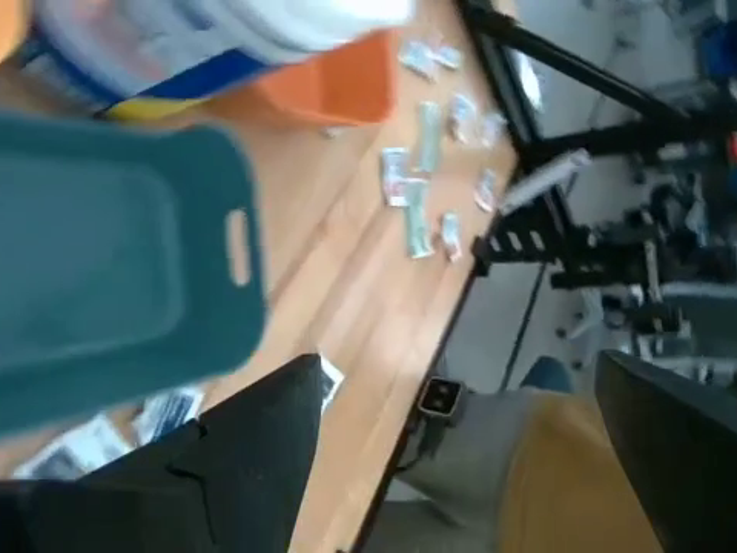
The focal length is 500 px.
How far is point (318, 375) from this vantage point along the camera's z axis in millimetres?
104

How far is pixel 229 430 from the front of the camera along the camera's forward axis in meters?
0.071

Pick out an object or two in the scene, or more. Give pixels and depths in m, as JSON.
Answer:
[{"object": "teal tray", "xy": [69, 245], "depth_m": 0.297}]

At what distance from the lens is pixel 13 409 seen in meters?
0.240

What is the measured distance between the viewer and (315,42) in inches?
8.06

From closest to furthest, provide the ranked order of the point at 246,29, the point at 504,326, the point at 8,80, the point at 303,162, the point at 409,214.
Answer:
the point at 246,29 < the point at 8,80 < the point at 303,162 < the point at 409,214 < the point at 504,326

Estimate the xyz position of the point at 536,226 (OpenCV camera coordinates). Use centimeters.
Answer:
(27.5, -8.1, 79.2)

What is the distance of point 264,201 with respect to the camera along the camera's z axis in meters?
0.399

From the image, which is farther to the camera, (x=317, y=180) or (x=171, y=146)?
(x=317, y=180)

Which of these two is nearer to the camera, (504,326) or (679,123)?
(679,123)

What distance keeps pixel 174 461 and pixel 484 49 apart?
0.710 meters

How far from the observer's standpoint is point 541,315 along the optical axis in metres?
2.172

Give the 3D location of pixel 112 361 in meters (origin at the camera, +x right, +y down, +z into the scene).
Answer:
(-0.151, 0.051, 0.308)

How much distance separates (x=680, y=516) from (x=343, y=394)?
40.3cm

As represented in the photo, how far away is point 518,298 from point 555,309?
13.29 inches

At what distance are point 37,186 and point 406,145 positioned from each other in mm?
348

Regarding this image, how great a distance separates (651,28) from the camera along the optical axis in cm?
294.7

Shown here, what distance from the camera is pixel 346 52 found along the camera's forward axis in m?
0.420
